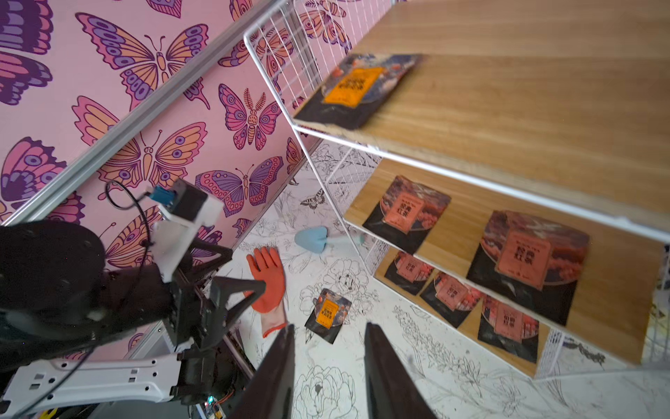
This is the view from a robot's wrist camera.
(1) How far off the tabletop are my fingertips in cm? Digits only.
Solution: 43.1
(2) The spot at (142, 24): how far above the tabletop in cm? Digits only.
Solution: 48.7
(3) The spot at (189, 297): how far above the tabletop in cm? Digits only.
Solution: 35.8
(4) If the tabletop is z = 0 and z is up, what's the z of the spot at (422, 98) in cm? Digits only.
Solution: 41.8
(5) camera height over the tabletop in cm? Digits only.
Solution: 53.2
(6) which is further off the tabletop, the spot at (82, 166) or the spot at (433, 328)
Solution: spot at (82, 166)
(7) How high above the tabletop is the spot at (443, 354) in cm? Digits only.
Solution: 0.0
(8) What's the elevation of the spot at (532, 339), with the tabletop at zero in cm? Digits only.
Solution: 1.7
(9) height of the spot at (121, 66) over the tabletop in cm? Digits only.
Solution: 45.9
